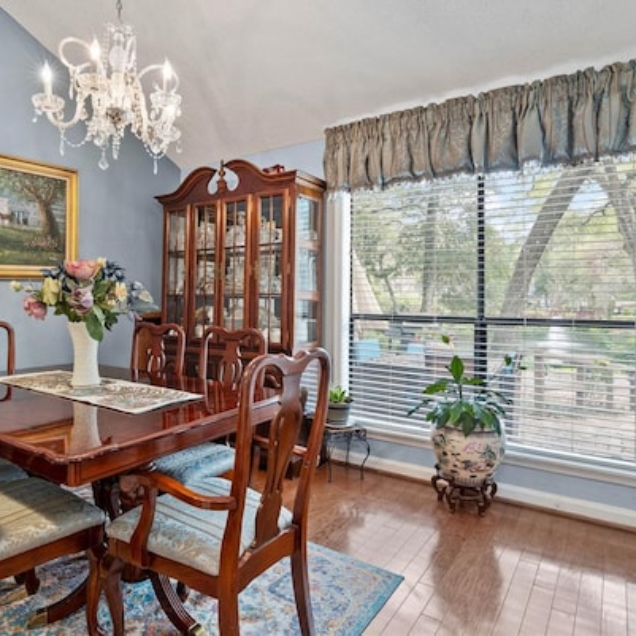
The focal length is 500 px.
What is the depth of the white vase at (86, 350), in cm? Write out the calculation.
Endpoints: (82, 322), (87, 387)
True size ≈ 28.1 cm
Apparent size = √((87 − 82)² + (387 − 322)²) = 65 px
Depth = focal length × true size ÷ apparent size = 500 × 28.1 ÷ 65 = 216.2 cm
